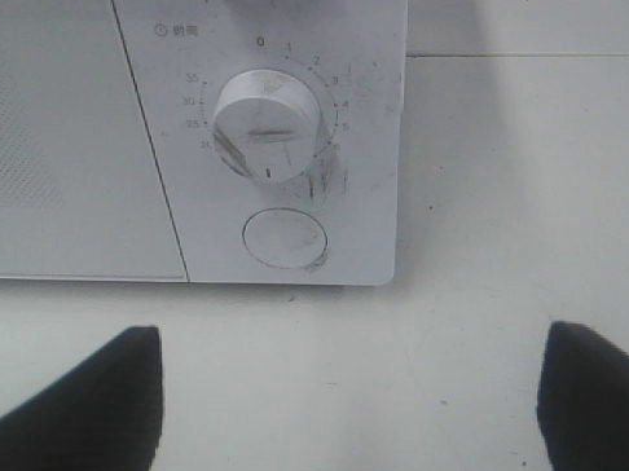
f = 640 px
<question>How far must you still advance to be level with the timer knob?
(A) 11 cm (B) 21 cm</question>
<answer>A</answer>
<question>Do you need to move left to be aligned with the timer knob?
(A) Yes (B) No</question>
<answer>A</answer>
